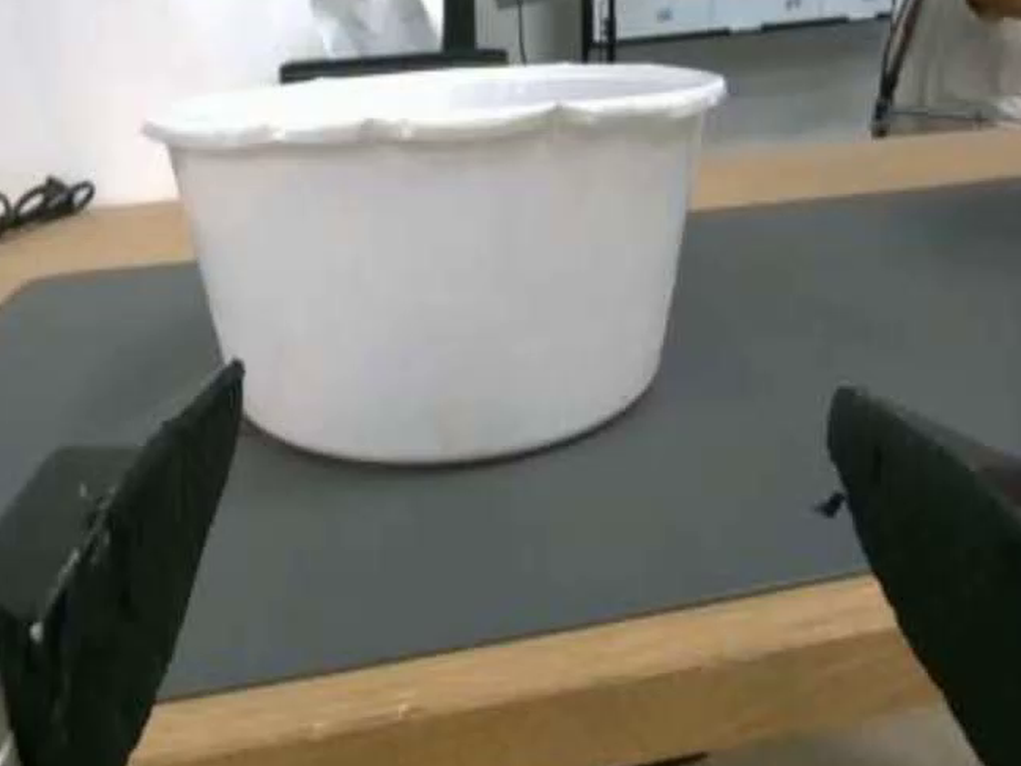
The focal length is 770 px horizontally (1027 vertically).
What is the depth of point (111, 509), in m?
0.088
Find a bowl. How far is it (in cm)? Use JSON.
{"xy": [434, 284], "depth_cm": 23.9}
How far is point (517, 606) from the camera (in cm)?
20.8
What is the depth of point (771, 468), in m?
0.260
